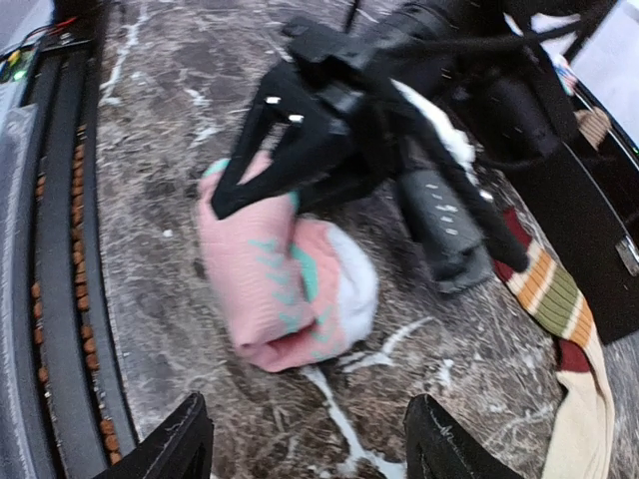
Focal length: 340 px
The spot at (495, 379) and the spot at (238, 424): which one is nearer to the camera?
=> The spot at (238, 424).
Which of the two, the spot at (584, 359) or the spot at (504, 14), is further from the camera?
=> The spot at (584, 359).
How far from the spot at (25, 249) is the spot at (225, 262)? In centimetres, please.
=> 13 cm.
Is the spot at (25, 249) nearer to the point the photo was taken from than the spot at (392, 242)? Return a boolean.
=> True
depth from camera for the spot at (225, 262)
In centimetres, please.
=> 15 cm.
